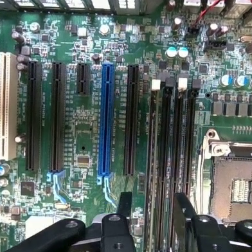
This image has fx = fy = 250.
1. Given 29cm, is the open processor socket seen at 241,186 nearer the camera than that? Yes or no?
yes
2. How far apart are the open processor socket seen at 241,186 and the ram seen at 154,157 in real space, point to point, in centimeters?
7.9cm
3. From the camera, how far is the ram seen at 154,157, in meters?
0.212m
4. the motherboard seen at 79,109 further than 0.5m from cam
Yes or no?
no
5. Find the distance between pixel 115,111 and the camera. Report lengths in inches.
8.4in
